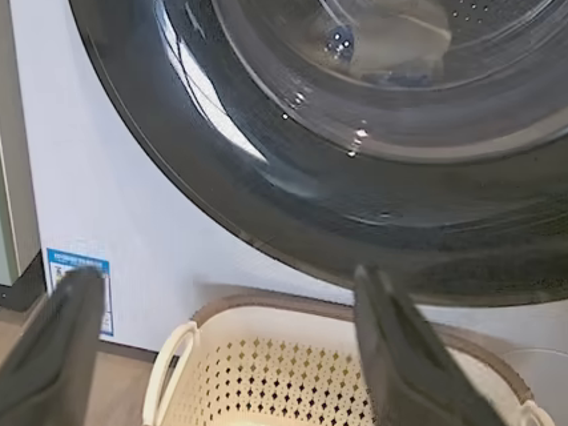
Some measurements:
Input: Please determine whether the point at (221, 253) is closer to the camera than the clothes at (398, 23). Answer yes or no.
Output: no
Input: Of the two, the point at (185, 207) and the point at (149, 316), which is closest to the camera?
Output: the point at (185, 207)
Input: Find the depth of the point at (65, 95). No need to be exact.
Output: 0.53 metres
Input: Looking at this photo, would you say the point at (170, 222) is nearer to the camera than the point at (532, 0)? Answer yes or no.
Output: no
